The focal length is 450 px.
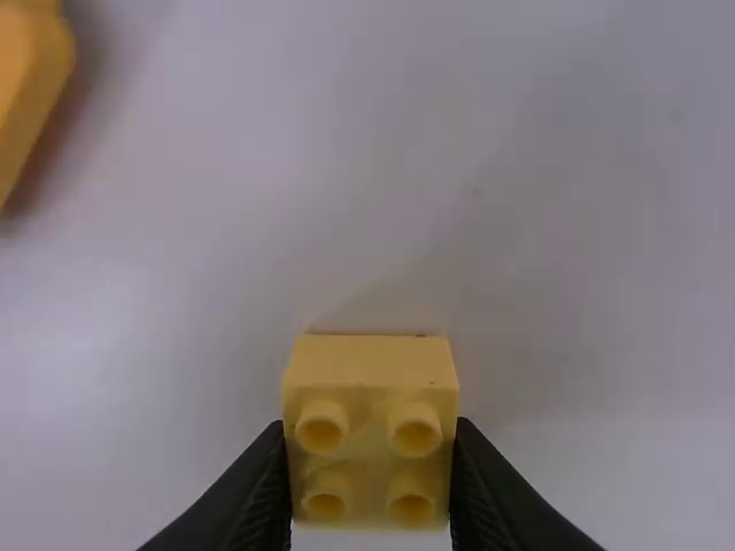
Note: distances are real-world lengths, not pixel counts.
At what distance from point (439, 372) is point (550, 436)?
4.3cm

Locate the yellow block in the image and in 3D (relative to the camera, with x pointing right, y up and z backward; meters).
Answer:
[370, 441], at (0.000, -0.029, -0.081)

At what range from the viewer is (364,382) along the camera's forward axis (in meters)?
0.08

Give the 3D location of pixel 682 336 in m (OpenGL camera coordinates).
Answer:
(0.066, -0.012, -0.094)

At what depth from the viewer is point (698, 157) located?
81 mm

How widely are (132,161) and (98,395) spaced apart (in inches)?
2.27

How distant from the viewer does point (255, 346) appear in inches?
3.90

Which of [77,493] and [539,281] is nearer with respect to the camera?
[539,281]

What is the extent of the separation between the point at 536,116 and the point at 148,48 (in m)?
0.07

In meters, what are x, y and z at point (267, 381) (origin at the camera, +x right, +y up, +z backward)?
(-0.023, -0.023, -0.102)

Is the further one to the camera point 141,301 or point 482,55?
point 141,301

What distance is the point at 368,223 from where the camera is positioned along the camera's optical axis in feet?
0.29

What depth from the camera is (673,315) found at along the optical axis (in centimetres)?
9.2

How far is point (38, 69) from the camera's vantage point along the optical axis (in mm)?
65

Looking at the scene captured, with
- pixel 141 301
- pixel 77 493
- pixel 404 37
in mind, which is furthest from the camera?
pixel 77 493

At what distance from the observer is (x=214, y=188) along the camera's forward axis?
0.283 feet

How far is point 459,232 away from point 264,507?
59 mm

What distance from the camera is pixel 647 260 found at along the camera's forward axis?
88 millimetres
